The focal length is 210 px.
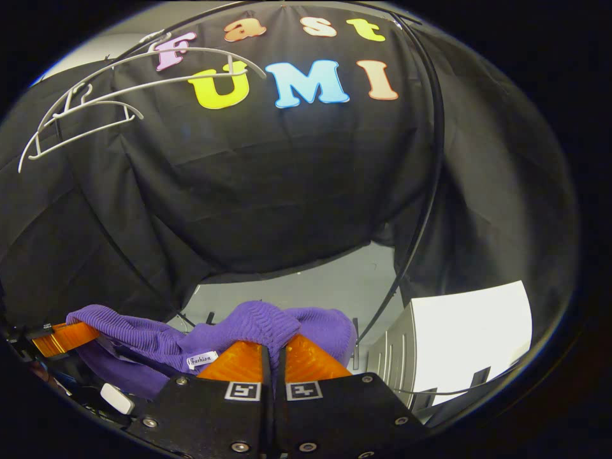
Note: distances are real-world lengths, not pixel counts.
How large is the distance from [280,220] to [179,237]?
63.4cm

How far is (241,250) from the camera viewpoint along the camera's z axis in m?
1.211

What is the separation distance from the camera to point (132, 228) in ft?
2.883

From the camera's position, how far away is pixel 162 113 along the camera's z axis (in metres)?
0.655

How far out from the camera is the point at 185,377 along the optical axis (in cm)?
5.6

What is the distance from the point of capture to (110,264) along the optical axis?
0.727 m

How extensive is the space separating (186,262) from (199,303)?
1.125 ft

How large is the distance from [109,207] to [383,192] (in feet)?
5.081

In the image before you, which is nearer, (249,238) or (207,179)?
(207,179)

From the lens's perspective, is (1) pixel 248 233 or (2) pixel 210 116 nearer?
(2) pixel 210 116

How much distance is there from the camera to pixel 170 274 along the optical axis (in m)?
1.202

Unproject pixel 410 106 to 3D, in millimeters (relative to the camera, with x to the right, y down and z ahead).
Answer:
(583, -715, 775)

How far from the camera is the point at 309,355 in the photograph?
0.097 m

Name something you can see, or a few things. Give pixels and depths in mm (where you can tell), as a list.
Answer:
- black rail (438, 155): 264 mm
- white laundry hamper (470, 331)

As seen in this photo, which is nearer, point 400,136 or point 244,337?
point 244,337

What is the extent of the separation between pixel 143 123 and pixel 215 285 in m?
1.287

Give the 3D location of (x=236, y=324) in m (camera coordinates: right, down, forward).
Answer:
(-0.046, 0.075, 0.120)

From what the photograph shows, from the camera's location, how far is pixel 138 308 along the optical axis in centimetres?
90.0
